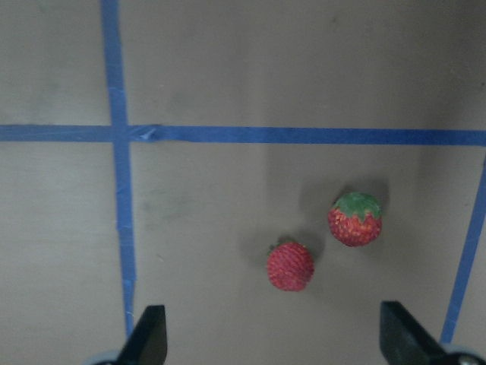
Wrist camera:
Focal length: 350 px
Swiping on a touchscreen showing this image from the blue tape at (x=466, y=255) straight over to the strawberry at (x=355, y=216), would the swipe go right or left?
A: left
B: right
A

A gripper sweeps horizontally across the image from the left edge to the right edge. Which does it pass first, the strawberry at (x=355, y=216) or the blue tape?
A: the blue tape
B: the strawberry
B

